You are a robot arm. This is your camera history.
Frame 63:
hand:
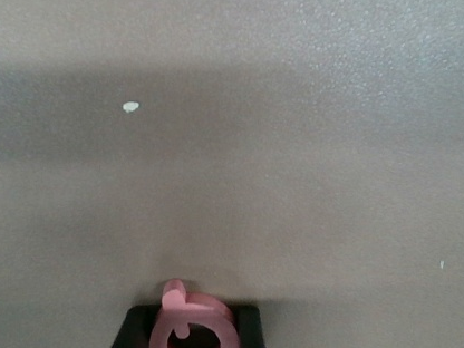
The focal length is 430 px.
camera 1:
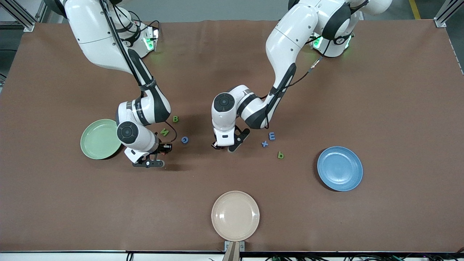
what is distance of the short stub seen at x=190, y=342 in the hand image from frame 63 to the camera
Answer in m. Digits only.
0.154
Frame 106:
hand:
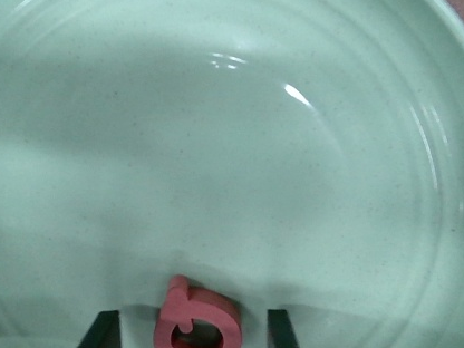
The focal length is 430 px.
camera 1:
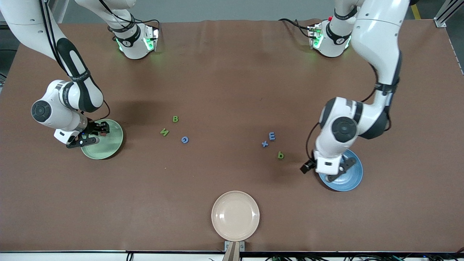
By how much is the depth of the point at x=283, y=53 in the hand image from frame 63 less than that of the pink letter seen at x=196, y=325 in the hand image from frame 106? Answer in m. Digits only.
0.020
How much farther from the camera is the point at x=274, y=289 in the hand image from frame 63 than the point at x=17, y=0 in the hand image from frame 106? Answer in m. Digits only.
0.032
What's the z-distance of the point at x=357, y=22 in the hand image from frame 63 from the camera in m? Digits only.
0.134
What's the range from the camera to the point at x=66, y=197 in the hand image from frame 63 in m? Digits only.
0.144
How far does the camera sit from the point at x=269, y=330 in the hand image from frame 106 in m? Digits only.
0.142
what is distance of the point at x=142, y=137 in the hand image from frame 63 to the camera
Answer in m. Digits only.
0.140
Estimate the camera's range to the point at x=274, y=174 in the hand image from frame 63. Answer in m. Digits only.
0.144
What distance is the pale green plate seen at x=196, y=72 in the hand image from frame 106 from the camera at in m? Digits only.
0.136
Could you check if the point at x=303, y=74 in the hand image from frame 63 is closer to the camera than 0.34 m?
Yes
